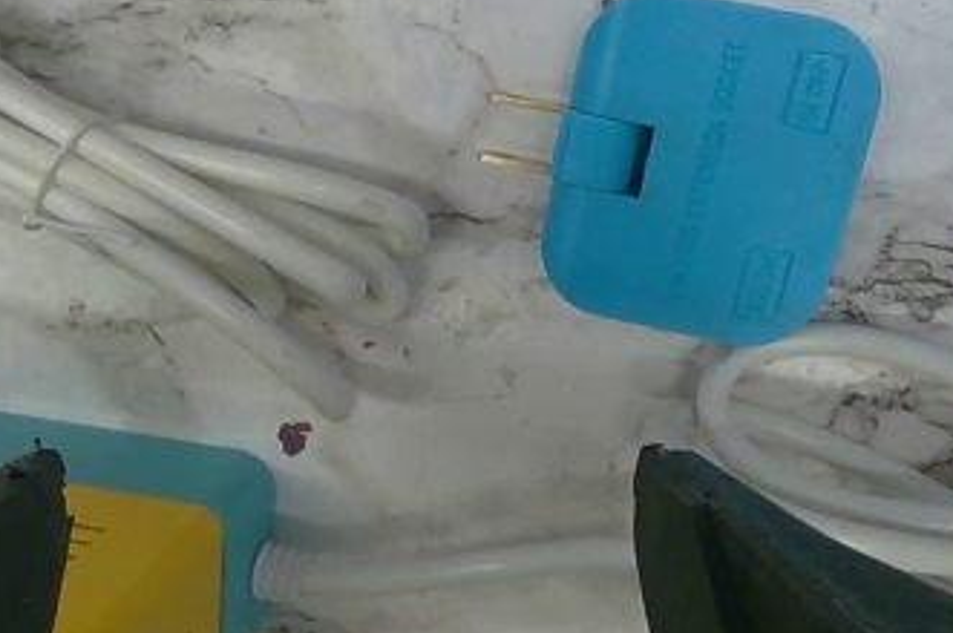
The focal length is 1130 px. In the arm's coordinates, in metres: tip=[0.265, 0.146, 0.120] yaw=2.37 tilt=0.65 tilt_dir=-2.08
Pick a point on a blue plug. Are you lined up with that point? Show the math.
Blue plug: pixel (721, 119)
Where the gripper would land, going straight down: (472, 301)
Gap right in the image ≈ 0.051 m
Gap up in the image ≈ 0.041 m
Image right, in the arm's axes = (cos(yaw), sin(yaw)) = (cos(2.37), sin(2.37)) = (-0.717, 0.697)
Image up, in the arm's axes = (-sin(yaw), cos(yaw)) = (-0.697, -0.717)
Move = gap right × image right + gap up × image up = 0.051 × (-0.717, 0.697) + 0.041 × (-0.697, -0.717) = (-0.065, 0.006) m
New position = tip + move = (0.265, 0.146) + (-0.065, 0.006) = (0.200, 0.152) m
Length of the move = √((-0.065)² + 0.006²) = 0.065 m
Lined up (within 0.02 m)? 0.065 ≥ 0.02, so no
